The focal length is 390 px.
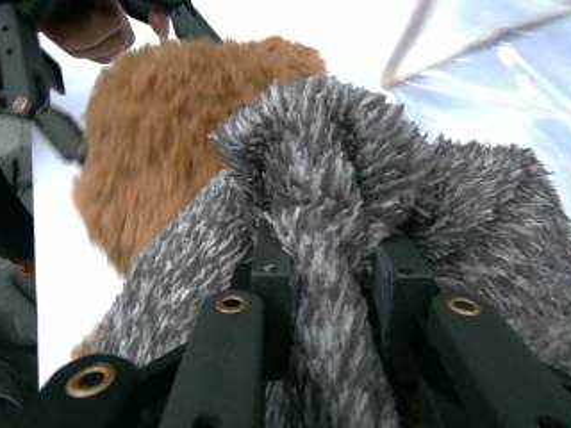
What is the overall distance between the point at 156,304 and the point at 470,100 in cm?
28.2

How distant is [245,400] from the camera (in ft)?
0.160

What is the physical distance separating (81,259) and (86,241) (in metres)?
0.014

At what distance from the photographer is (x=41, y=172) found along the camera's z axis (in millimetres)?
326

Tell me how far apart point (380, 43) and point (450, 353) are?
1.109 ft

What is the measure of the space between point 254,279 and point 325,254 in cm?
1.6

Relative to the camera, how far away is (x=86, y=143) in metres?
0.176

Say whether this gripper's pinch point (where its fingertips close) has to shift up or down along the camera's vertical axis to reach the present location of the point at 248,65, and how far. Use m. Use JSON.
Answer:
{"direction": "up", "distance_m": 0.077}

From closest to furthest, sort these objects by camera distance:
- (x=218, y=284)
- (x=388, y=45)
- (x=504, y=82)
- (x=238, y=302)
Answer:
(x=238, y=302)
(x=218, y=284)
(x=504, y=82)
(x=388, y=45)

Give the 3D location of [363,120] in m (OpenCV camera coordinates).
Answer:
(0.018, -0.022, 0.090)

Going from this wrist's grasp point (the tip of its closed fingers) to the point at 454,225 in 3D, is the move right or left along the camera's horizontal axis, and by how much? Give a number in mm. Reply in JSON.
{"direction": "right", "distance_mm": 33}

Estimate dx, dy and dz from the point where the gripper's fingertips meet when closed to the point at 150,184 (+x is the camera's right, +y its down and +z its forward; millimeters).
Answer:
(-67, -19, 55)

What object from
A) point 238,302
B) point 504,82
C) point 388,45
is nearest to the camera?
point 238,302

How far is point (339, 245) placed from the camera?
0.082m

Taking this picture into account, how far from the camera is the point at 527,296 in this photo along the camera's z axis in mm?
95

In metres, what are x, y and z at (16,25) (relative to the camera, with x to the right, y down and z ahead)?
(-0.122, -0.085, 0.175)

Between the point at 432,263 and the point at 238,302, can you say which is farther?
the point at 432,263

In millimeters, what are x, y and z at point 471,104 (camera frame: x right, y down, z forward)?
(140, -82, 289)

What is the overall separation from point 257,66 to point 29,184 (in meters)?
1.395

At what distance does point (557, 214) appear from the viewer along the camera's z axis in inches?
4.50

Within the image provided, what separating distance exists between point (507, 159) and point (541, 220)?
0.067ft

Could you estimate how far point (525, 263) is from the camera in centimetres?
9.9

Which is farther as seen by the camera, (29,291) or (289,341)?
(29,291)

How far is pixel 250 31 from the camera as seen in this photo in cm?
38.7

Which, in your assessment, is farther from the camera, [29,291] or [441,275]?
[29,291]

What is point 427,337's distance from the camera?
6.8 cm

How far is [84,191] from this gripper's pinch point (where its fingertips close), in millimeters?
117
